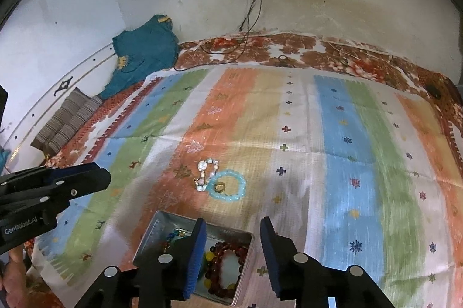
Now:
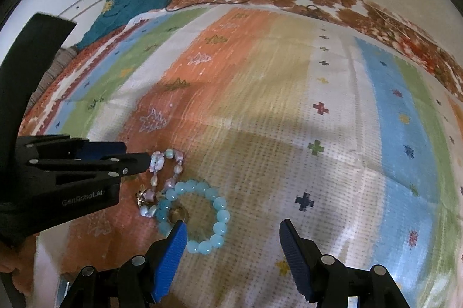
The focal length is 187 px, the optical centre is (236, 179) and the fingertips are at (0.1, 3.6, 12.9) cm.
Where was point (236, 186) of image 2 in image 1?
[247, 169]
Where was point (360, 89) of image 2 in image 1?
[311, 113]
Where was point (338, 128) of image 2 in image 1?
[296, 136]
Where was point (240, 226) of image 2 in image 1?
[252, 186]
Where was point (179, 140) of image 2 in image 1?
[214, 154]
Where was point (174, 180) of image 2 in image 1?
[215, 172]
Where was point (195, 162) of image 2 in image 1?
[225, 162]
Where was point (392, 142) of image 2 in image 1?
[332, 137]
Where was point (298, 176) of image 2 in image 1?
[276, 161]
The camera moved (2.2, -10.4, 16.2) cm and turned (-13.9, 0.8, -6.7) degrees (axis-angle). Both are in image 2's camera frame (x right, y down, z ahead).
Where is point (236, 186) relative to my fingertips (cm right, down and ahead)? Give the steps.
In image 1: (247, 169)
Lens distortion: small
With the camera's turn undone = (247, 169) rotated by (13.9, -0.8, 6.7) degrees = (249, 123)
Disparity in y = 123 - 186 = -63 px
Pixels from centre = 123 - 179 = -56 px
Depth = (focal length * move down - pixels from centre * move ahead) / disparity = (187 * (-10.4) - (-56) * 16.2) / (-63) = (-1944.8 - (-907.2)) / (-63) = -1037.6 / (-63) = 16.5 cm
Right of the camera = (x - centre x) * depth / focal length = (236 - 236) * 16.5 / 187 = 0.0 cm
Down from the camera = (y - centre y) * depth / focal length = (186 - 179) * 16.5 / 187 = 0.6 cm
Offset = (right, down, depth) - fingertips = (0.0, 0.6, 16.5) - (0.1, 3.6, 12.9) = (-0.1, -3.0, 3.6) cm
Between the fingers? no
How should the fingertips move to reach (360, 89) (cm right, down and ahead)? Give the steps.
In image 1: (311, 113)
Lens distortion: too large to triangulate
Depth by eye ~ 20.3 cm
Right of the camera ~ 18.0 cm
Down from the camera ~ -13.0 cm
Offset = (right, down, depth) - fingertips = (18.0, -13.0, 20.3) - (0.1, 3.6, 12.9) = (17.9, -16.6, 7.4) cm
Between the fingers? no
